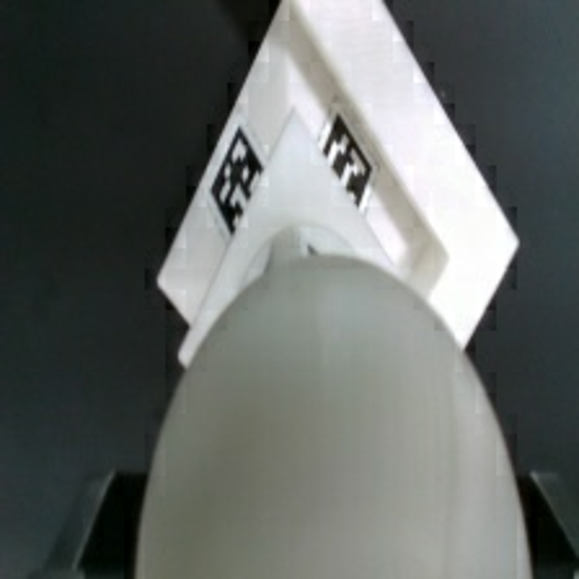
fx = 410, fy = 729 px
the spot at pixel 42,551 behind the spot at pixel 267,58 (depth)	4.4cm
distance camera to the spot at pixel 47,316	19.1cm
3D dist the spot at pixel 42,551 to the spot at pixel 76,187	11.0cm
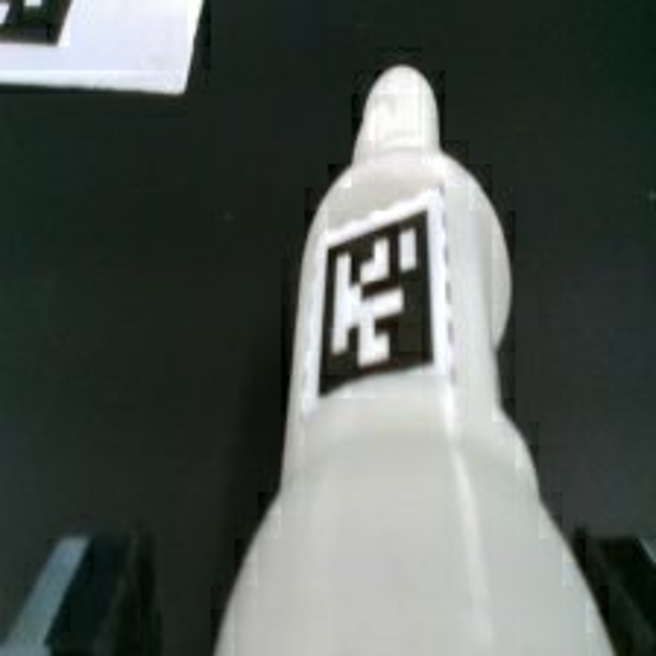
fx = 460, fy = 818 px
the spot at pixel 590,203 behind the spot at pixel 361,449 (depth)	7.3cm
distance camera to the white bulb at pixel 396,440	6.4cm
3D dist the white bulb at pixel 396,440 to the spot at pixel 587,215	10.1cm
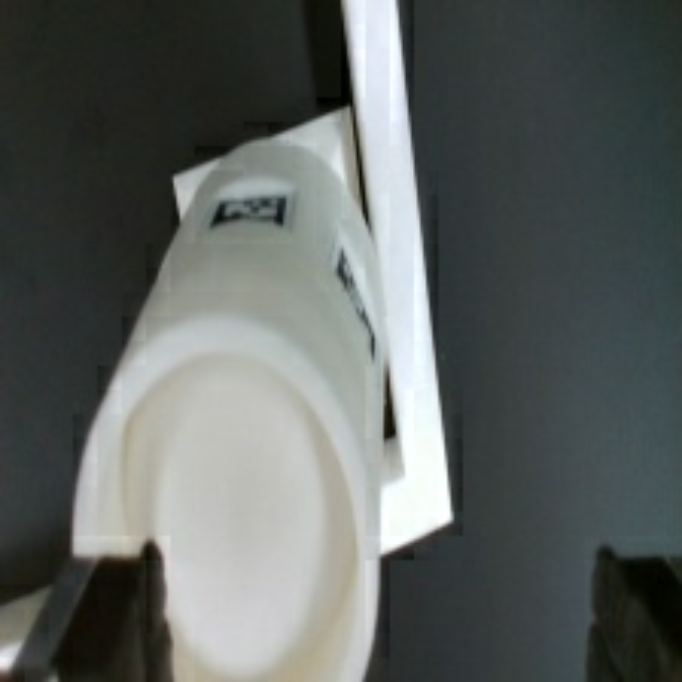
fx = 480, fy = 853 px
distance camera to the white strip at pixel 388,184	21.2cm
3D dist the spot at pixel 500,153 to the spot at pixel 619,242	7.1cm
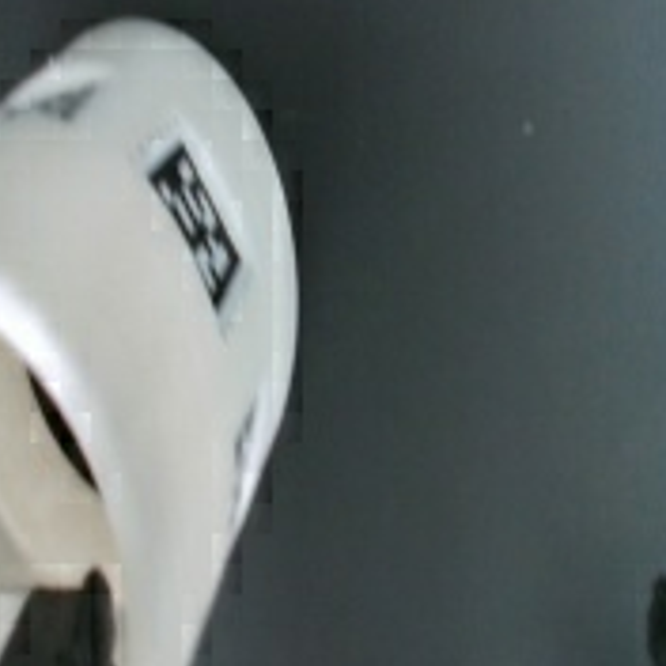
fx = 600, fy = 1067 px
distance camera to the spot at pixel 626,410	18.7cm
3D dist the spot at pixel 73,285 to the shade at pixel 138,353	1.1cm
